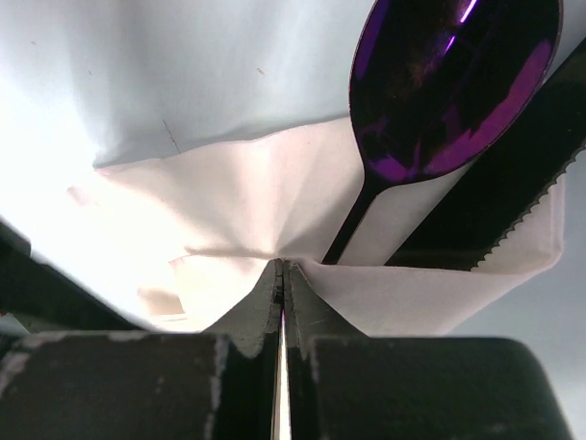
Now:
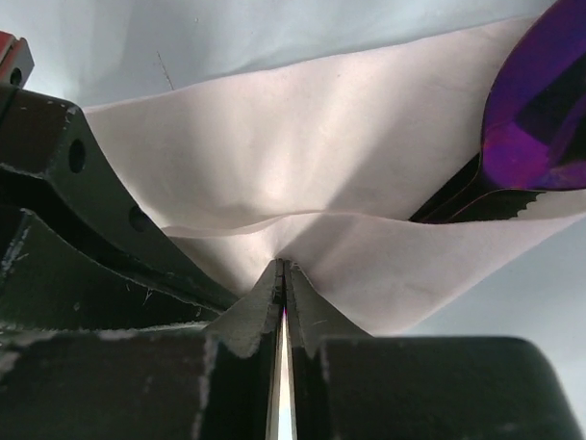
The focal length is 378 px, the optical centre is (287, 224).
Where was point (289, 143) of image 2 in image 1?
[274, 199]
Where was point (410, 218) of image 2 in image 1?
[384, 263]
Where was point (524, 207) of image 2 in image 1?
[482, 259]
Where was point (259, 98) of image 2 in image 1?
[246, 160]
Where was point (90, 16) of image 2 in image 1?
[109, 92]
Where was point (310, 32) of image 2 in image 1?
[282, 104]
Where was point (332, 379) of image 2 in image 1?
on the gripper
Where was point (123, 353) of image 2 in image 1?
on the gripper
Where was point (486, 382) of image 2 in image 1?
on the gripper
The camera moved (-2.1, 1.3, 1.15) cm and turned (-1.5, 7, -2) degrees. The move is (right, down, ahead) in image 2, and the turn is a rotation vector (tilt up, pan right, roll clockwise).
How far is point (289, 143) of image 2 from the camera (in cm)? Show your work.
Match in image 1: (274, 199)
Lens distortion: small
Without the rotation = (274, 199) rotated by (1.5, -7, 2) degrees = (228, 187)
Shift in x = 228 − 289 = -61 px
Pixels from centre = 228 − 287 = -59 px
Depth = (focal length × move right − pixels from centre × move ahead) / shift = (378 × (-2.1) − (-59) × 1.15) / (-61) = (-793.8 − (-67.85)) / (-61) = -725.95 / (-61) = 11.9 cm
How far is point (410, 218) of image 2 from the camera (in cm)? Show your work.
Match in image 1: (384, 263)
Lens distortion: small
Without the rotation = (384, 263) rotated by (1.5, -7, 2) degrees = (335, 255)
Shift in x = 335 − 410 = -75 px
Pixels from centre = 335 − 287 = 48 px
Depth = (focal length × move right − pixels from centre × move ahead) / shift = (378 × (-2.1) − 48 × 1.15) / (-75) = (-793.8 − 55.2) / (-75) = -849 / (-75) = 11.3 cm
